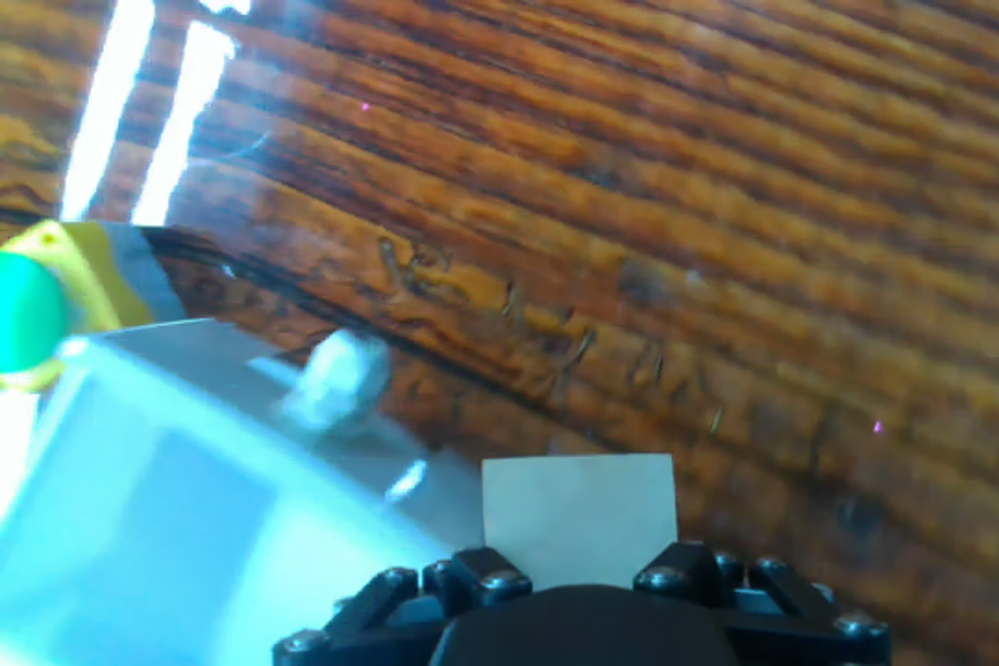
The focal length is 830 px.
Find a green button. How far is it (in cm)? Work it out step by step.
Pixel: (34, 308)
Edge pixels: (34, 261), (34, 367)
Size in the image = 367 − 261 = 106 px
Real size ≈ 5.1 cm
Depth = focal length × real size / size in the image = 830 × 5.1 / 106 = 39.9 cm
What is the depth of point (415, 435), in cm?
48.1
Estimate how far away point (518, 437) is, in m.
0.48
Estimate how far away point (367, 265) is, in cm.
47.7
